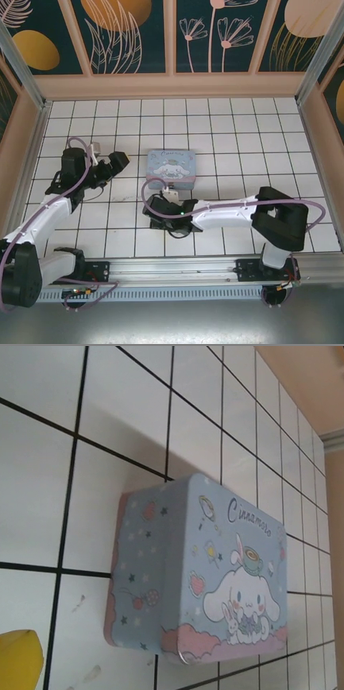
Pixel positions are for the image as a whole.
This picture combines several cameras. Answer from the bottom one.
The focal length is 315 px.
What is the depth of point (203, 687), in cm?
31.9
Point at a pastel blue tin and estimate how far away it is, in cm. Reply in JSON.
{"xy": [200, 568], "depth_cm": 21.2}
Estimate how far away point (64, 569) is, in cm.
21.4
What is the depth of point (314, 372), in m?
0.630
